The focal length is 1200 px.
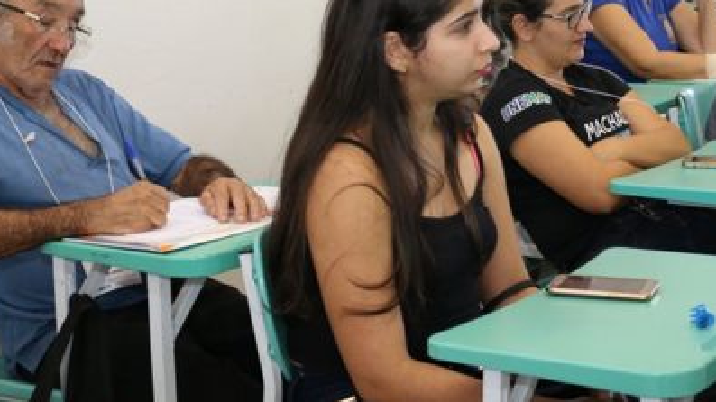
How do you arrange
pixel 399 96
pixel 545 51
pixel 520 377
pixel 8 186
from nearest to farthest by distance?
pixel 520 377 < pixel 399 96 < pixel 8 186 < pixel 545 51

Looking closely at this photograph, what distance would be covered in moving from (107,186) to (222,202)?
313mm

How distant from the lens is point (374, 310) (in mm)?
1622

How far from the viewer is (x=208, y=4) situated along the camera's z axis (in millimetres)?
2987

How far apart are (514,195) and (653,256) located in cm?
82

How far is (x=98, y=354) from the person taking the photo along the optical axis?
1.95 m

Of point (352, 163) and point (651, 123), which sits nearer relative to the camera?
point (352, 163)

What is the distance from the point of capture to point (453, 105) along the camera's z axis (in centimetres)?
191

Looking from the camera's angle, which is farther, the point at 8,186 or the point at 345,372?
the point at 8,186

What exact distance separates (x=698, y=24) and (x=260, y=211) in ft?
9.38

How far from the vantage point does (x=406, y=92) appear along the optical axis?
1.80 meters

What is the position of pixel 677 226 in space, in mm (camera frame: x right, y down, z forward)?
(729, 58, 2749)

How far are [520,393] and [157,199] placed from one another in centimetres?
87

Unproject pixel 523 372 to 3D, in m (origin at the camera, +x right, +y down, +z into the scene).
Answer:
(0.20, 0.20, 1.42)

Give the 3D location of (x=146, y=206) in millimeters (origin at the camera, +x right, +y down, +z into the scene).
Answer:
(-368, 9, 2093)

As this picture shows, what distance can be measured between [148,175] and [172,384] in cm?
78

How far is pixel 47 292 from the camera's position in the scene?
227 cm

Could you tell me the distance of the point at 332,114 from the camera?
1745 mm

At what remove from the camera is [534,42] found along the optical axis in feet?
9.06

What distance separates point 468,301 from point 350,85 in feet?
1.23

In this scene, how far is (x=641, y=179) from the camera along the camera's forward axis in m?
2.51

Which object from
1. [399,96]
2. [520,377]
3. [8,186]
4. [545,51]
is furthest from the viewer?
[545,51]

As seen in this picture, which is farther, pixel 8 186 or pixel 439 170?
pixel 8 186
